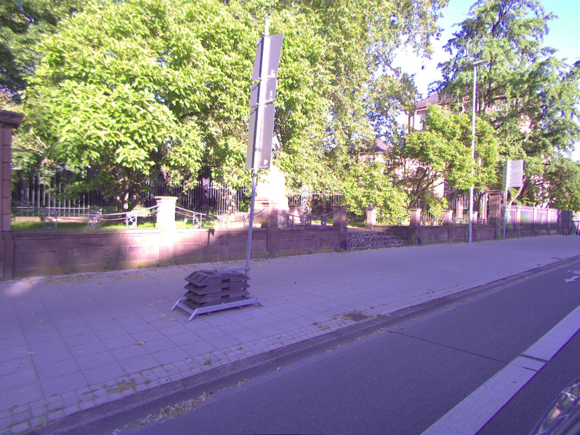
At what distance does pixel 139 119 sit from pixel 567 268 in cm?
1209

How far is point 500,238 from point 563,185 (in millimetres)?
21846

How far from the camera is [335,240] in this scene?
11.6 meters

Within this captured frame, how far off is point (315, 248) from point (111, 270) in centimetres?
588

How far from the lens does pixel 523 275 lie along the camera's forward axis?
29.6 ft

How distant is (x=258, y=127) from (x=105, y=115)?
8.56ft

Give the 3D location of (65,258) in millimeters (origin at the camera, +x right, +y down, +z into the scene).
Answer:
(-4170, 727, 6607)

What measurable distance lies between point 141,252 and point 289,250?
418cm

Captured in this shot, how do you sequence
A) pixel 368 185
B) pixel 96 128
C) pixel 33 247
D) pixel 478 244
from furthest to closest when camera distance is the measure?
pixel 368 185 → pixel 478 244 → pixel 33 247 → pixel 96 128

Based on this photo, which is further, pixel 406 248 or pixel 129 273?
pixel 406 248

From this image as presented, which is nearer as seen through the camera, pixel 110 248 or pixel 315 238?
pixel 110 248

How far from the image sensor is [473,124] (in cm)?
1804

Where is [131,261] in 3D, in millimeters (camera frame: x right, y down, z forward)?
(-3290, 877, 7397)

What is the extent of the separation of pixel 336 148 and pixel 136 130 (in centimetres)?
3300

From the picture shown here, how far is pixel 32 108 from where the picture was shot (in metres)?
6.14

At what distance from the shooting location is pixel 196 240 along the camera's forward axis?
8374mm

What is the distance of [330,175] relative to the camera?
35.9m

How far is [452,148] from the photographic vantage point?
1696 centimetres

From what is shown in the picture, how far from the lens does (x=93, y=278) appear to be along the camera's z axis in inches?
248

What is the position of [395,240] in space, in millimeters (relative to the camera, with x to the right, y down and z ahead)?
(4250, 909, 14605)

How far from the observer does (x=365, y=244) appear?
13.2 meters

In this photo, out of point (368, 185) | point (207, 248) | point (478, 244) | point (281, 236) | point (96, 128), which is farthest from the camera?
point (368, 185)

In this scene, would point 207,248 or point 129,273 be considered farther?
point 207,248
